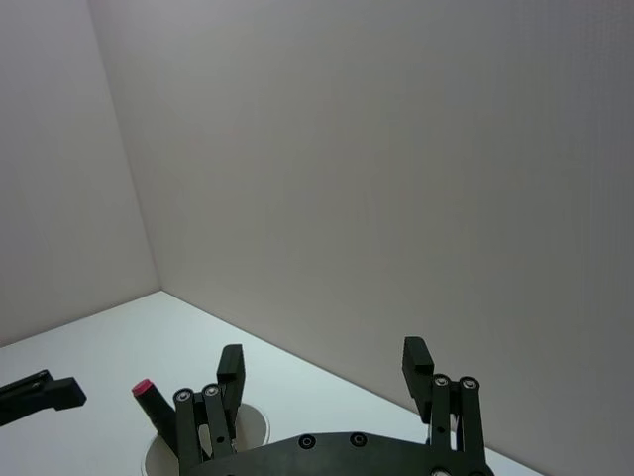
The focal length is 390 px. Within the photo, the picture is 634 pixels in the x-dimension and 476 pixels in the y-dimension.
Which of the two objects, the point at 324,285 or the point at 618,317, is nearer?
the point at 618,317

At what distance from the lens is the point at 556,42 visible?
25.1cm

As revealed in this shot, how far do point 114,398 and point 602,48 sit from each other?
0.650 meters

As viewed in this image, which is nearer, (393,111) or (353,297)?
(393,111)

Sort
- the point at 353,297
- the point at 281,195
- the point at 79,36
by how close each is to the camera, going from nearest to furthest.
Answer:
the point at 353,297
the point at 281,195
the point at 79,36

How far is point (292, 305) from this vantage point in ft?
1.833

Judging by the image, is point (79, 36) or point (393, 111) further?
point (79, 36)

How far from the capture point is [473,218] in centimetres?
32.6

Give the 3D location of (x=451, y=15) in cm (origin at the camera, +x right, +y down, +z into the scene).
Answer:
(10.3, -16.9, 29.3)

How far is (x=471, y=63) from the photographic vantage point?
29.3cm

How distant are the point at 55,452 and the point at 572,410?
1.789 ft

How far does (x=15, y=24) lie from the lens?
72.5 cm

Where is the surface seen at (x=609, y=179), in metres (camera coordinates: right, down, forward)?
(0.191, -0.038, 0.251)

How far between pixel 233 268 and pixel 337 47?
0.400 metres

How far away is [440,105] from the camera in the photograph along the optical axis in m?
0.319

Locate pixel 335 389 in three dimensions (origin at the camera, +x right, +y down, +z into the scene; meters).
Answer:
(0.026, 0.193, 0.499)

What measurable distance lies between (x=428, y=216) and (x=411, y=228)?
0.077 ft

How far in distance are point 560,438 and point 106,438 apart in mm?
487

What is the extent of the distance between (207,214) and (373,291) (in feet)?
1.179

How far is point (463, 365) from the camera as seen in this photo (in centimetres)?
37.3

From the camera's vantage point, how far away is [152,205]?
0.854m

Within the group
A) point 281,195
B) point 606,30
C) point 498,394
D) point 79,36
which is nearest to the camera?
point 606,30

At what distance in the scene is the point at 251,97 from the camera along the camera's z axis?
19.49 inches
